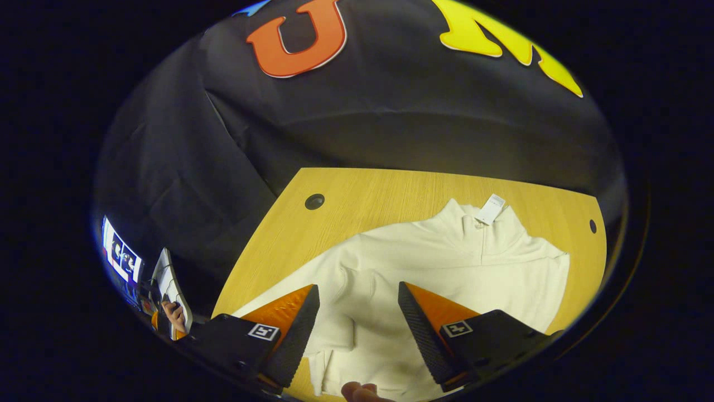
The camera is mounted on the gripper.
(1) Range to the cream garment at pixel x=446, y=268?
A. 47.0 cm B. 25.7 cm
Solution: B
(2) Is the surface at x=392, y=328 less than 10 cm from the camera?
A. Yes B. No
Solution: B
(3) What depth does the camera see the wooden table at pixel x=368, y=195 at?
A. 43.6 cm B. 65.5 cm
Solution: A
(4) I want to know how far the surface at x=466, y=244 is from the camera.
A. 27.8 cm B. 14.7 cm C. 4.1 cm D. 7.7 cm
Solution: A
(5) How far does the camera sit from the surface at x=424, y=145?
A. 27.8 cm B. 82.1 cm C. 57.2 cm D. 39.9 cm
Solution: D
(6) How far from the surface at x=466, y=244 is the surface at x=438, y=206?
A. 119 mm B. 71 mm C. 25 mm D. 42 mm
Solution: A
